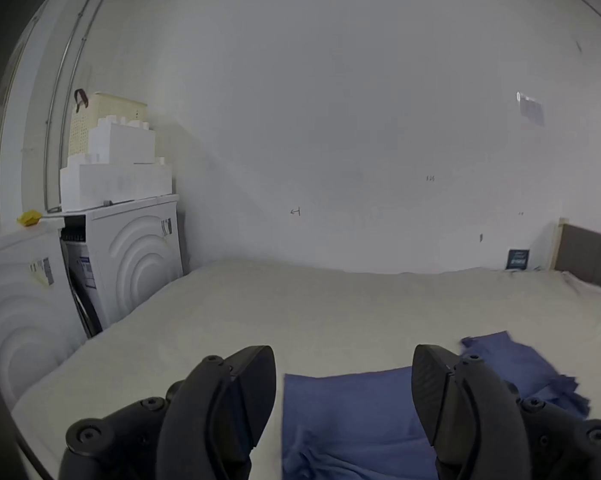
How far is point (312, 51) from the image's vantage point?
971mm

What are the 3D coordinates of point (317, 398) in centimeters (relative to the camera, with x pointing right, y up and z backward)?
(2.1, -30.3, -40.1)

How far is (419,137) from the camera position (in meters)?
0.997

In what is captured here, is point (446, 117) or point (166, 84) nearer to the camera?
point (446, 117)

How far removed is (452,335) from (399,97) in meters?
1.050

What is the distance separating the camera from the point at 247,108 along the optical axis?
109.1 centimetres

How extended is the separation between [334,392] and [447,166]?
3.614 ft

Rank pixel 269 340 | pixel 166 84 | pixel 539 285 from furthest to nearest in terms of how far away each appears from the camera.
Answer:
1. pixel 166 84
2. pixel 539 285
3. pixel 269 340

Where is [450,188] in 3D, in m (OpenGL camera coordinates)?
(0.728, 0.261, -1.025)

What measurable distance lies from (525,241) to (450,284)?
690mm

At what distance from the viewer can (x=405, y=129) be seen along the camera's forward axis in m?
0.999

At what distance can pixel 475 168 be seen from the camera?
977 mm

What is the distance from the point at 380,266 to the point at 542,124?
134.8 cm

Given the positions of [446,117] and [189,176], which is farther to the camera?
[189,176]

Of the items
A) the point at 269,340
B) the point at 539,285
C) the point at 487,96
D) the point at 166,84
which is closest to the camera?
the point at 269,340

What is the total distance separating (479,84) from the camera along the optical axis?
2.836ft

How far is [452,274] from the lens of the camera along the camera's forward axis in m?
1.012

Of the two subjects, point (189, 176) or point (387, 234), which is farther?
point (189, 176)

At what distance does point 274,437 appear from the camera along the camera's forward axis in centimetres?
32.1

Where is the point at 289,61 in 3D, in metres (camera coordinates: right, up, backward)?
(-0.092, 0.878, -1.002)

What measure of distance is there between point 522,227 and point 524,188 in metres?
0.234

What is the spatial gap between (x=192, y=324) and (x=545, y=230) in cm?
184.2

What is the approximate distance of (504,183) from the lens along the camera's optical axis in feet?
3.152
